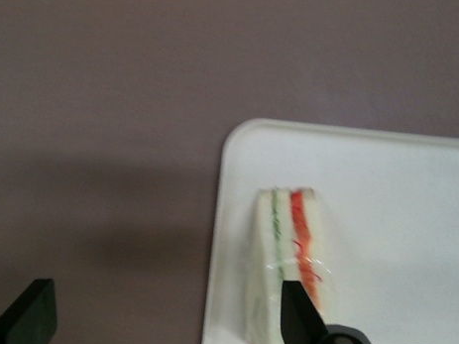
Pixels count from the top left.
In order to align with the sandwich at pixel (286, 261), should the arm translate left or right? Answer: Right, no doubt.
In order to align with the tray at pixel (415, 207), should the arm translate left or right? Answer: Right, no doubt.
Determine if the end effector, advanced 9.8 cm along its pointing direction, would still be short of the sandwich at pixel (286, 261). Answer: Yep
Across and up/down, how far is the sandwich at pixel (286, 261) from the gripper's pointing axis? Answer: It's 83 mm right and 50 mm down.
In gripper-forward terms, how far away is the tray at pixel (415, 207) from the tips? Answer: About 180 mm, forward only.
